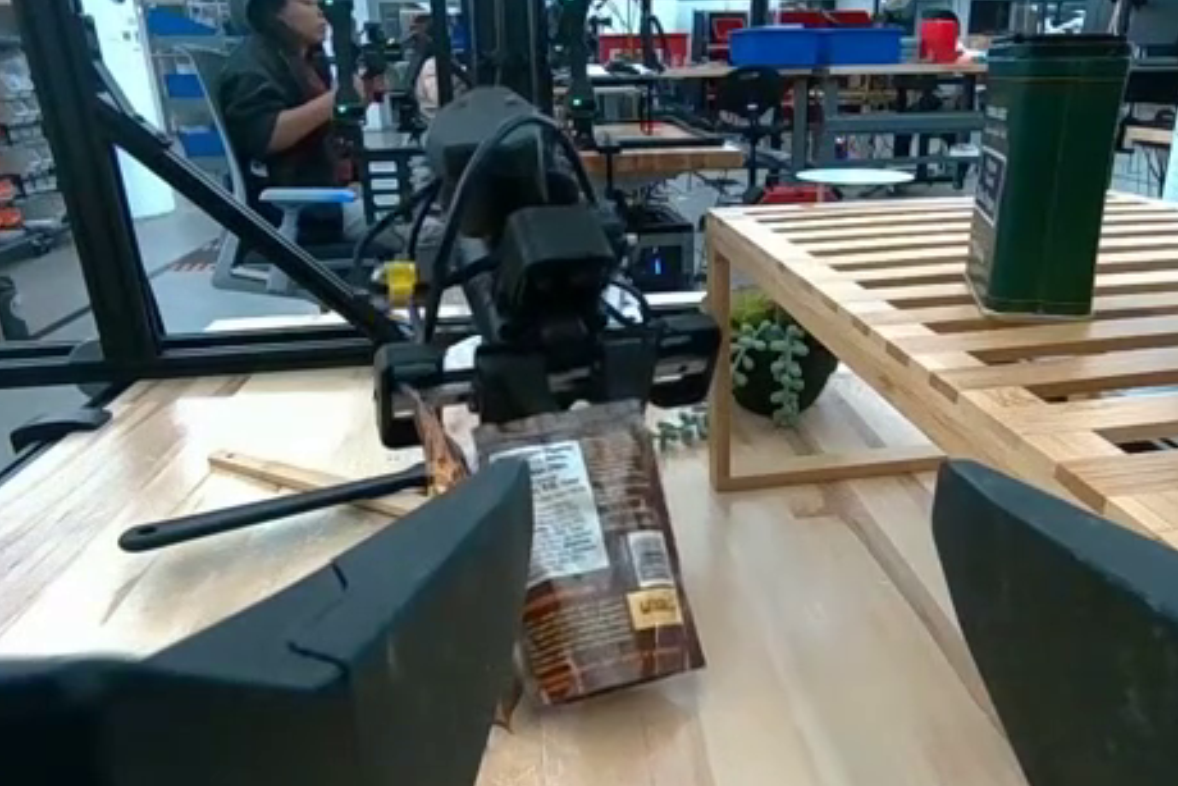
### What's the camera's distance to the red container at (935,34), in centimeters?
380.9 centimeters

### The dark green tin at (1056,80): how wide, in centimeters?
3.5 centimeters

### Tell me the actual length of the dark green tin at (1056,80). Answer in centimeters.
8.0 centimeters

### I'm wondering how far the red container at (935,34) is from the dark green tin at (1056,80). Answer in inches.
158.7 inches

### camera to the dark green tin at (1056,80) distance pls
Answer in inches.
8.9 inches

